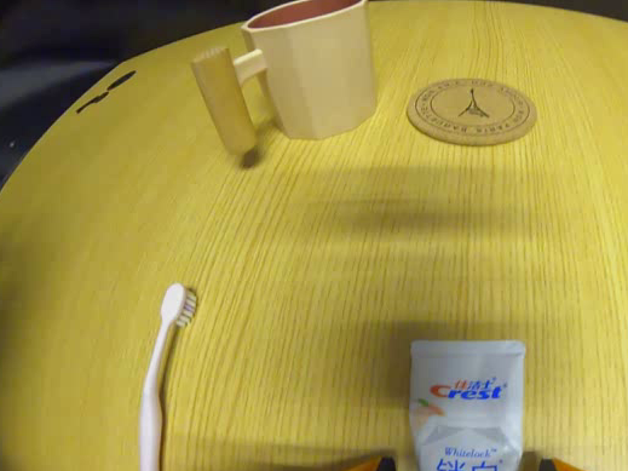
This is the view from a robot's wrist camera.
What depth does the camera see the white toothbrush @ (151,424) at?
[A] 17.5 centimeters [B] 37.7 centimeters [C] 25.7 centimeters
A
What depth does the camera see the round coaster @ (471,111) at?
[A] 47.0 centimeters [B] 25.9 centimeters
B
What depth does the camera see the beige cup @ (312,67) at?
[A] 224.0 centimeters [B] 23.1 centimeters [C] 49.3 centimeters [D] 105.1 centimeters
B
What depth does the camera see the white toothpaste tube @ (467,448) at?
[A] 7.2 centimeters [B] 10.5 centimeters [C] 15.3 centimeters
B
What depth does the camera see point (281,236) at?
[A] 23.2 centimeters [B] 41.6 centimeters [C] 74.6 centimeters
A
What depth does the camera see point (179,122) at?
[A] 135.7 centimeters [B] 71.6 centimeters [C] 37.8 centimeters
C
